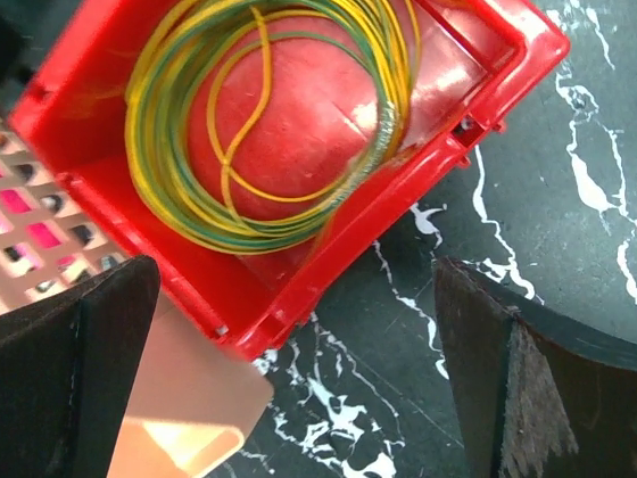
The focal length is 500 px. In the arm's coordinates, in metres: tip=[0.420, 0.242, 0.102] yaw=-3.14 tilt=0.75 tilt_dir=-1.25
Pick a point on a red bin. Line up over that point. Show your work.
Red bin: at (67, 110)
Going straight down, the gripper lands at: (306, 255)
Error right in the picture ≈ -0.091 m
Error up in the picture ≈ 0.047 m
Picture right, in the arm's axes = (cos(yaw), sin(yaw)) = (cos(-3.14), sin(-3.14)) = (-1.000, -0.002)
Picture up, in the arm's axes = (-sin(yaw), cos(yaw)) = (0.002, -1.000)
Move = error right · picture right + error up · picture up = -0.091 · (-1.000, -0.002) + 0.047 · (0.002, -1.000) = (0.091, -0.047) m
Target = tip + move = (0.420, 0.242) + (0.091, -0.047) = (0.511, 0.195) m
Distance to move = √(0.091² + (-0.047)²) = 0.102 m
Already lined up (within 0.02 m)? 0.102 ≥ 0.02, so no
